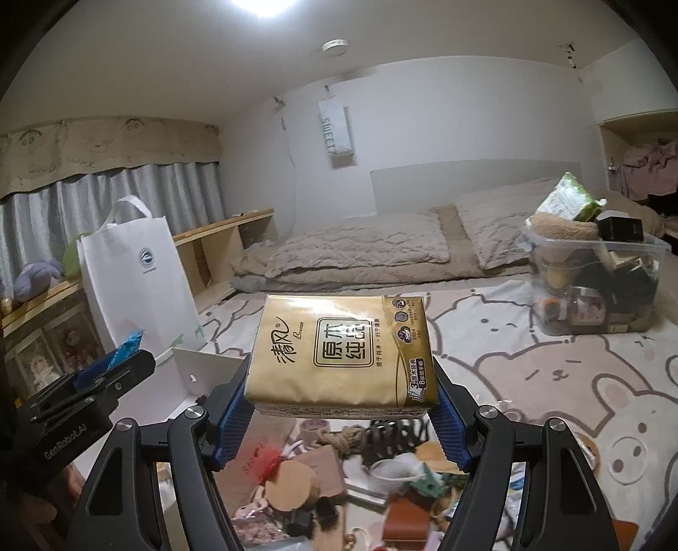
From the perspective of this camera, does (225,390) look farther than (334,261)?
No

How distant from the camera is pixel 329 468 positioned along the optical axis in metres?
0.255

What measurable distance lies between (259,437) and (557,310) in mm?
582

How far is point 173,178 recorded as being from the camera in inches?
39.87

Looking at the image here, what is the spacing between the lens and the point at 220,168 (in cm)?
134.9

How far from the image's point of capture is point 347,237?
3.162 feet

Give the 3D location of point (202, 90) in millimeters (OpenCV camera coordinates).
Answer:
(-625, -906, 788)

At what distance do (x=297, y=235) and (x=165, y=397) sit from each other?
798mm

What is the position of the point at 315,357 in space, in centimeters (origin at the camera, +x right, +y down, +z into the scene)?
(-1.0, 2.5, 9.5)

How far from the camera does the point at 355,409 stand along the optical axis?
0.277 ft

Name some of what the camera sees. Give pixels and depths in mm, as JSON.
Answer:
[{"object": "gold tissue pack", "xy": [343, 352], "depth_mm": 96}]

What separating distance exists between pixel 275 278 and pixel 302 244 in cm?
16.1

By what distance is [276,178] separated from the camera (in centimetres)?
129.9

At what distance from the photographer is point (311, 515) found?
195 millimetres

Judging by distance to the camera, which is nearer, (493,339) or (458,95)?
(493,339)

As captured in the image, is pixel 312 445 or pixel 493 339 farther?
pixel 493 339

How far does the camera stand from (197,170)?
1178 millimetres

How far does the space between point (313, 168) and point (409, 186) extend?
49.0cm
